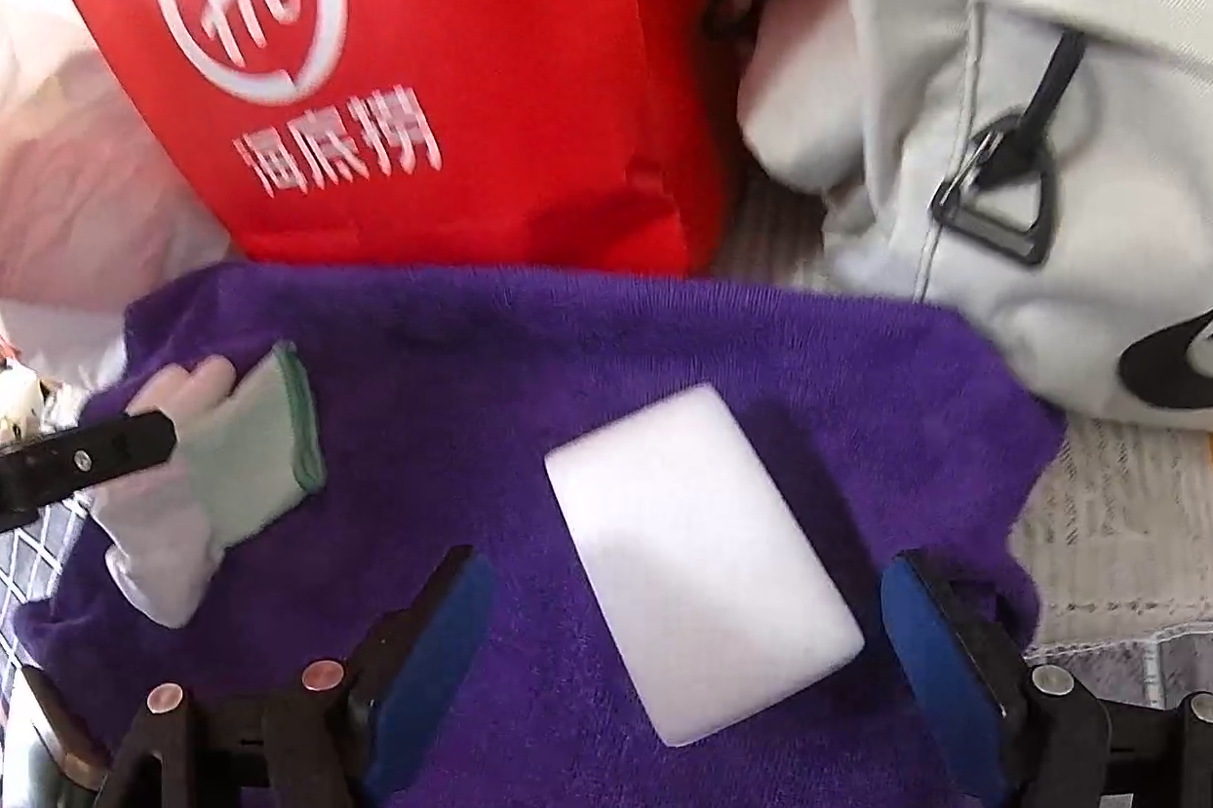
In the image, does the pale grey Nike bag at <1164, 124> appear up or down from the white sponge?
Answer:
up
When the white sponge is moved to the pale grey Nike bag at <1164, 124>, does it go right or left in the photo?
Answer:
right
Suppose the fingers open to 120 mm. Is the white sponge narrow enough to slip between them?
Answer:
yep
